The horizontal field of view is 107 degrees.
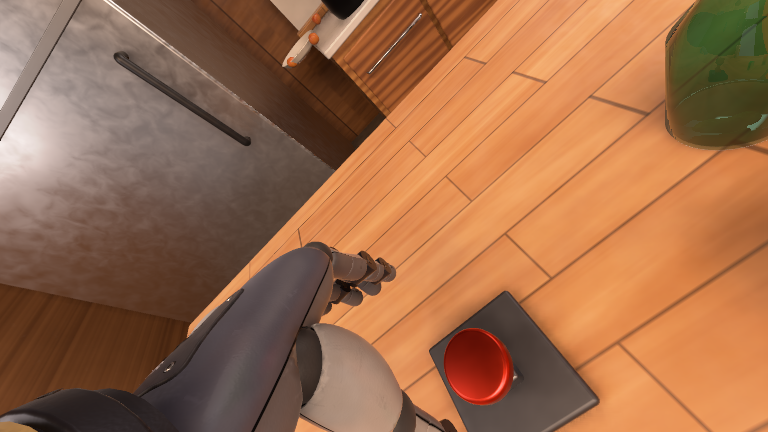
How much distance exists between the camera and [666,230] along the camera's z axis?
24.4cm

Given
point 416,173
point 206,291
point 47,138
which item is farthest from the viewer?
point 206,291

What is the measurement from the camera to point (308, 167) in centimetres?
136.6

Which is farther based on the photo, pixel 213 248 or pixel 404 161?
pixel 213 248

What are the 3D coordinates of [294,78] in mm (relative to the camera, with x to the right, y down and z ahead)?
(-694, -1067, 2219)

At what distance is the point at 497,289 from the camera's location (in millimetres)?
310

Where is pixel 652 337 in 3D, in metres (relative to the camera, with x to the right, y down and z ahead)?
(0.206, 0.093, 0.220)

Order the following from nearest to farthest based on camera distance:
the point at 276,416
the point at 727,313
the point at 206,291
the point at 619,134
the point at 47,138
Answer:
the point at 276,416, the point at 727,313, the point at 619,134, the point at 47,138, the point at 206,291

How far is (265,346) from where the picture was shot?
0.078m

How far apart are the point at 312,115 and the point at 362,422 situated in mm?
2248

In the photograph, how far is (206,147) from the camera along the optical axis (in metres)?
1.165

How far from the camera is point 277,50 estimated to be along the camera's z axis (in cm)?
207.8

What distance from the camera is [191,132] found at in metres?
1.116

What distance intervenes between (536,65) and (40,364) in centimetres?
277.2

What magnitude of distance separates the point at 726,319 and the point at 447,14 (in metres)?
1.710

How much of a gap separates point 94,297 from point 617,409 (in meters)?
1.983

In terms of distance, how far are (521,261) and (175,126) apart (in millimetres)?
1281

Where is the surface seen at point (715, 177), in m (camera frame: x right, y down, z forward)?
(0.277, -0.032, 0.239)

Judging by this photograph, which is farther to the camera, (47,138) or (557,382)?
(47,138)

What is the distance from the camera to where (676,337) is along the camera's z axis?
0.695 feet

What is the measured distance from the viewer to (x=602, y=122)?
1.056 ft

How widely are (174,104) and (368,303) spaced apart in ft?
3.641
